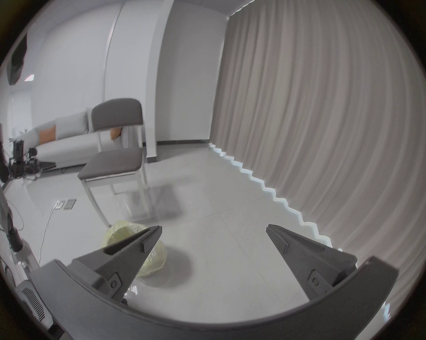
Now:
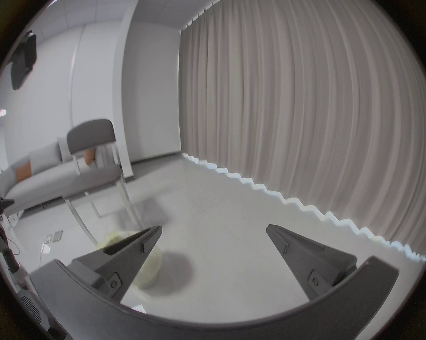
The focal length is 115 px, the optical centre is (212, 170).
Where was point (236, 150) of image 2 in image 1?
[266, 155]
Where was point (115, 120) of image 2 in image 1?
[146, 100]
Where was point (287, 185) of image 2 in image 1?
[310, 209]
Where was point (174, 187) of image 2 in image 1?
[194, 179]
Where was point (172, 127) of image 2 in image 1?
[204, 114]
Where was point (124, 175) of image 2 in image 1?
[147, 155]
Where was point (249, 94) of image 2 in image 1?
[294, 98]
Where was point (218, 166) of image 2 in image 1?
[243, 166]
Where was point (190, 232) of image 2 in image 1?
[200, 233]
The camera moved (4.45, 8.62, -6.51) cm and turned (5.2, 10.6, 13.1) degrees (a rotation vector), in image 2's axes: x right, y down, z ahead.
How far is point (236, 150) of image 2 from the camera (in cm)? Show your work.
Match in image 1: (266, 155)
Lens distortion: small
Without the rotation = (266, 155) rotated by (-5.2, -10.6, -13.1) degrees = (238, 157)
Disparity in y = 157 − 150 = 7 px, too small to triangulate
Estimated depth ≈ 141.5 cm
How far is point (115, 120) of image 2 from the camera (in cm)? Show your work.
Match in image 1: (146, 100)
Lens distortion: too large to triangulate
Estimated depth ≈ 103.8 cm
